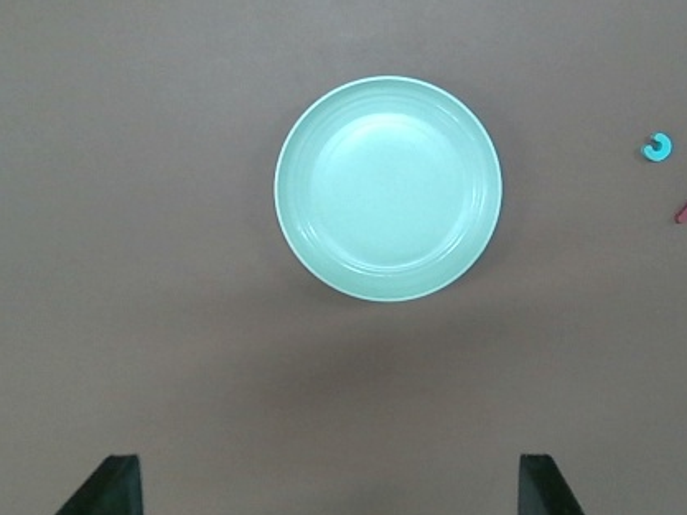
**At what distance from the camera does the spot at (322, 461) appear? (in m)**
0.630 m

**What distance separates the spot at (453, 320) from the camera? (in m)**
0.598 m

**What's the range from the camera to the spot at (149, 417)? (in m)**
0.627 m

**Give me the depth of the spot at (582, 107). (in m)**
0.555 m

**What distance is the spot at (384, 392) from the camera at? (in m)**
0.614 m

**i need the depth for the spot at (206, 148)
(in m)**
0.573 m

